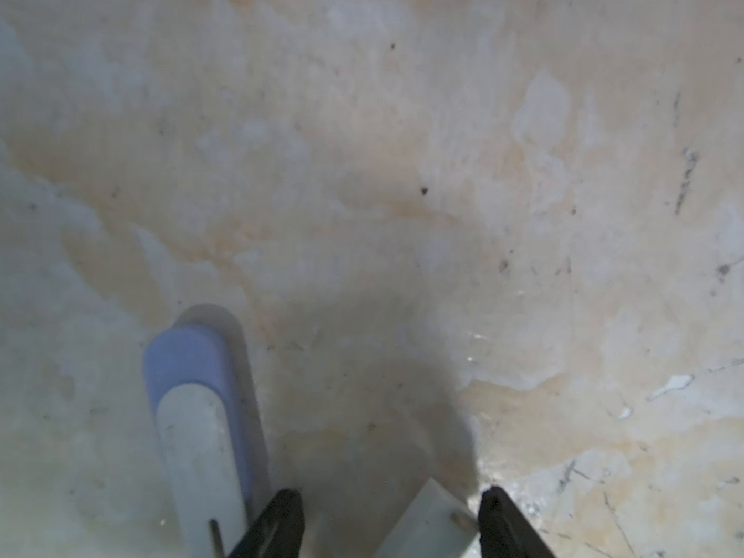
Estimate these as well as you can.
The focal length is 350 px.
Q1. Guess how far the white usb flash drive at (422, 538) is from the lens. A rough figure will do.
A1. Looks like 4 inches.

